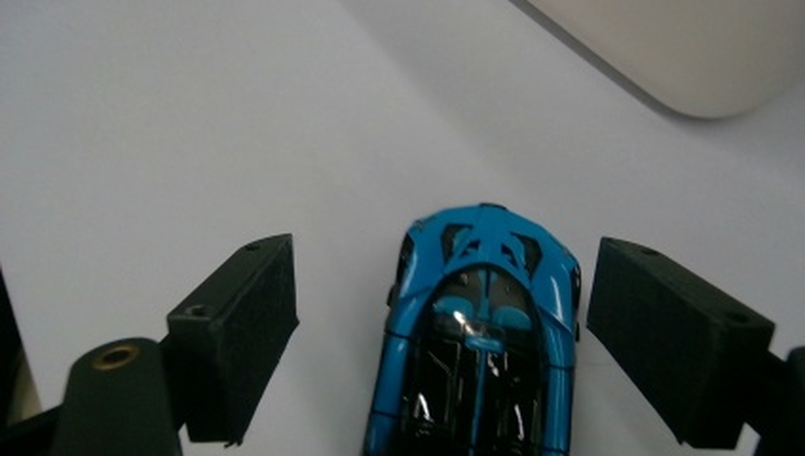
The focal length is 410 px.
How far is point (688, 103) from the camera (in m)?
0.20
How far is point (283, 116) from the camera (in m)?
0.21
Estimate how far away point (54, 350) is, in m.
0.16
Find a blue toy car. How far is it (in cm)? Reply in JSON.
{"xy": [479, 333], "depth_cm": 13.4}
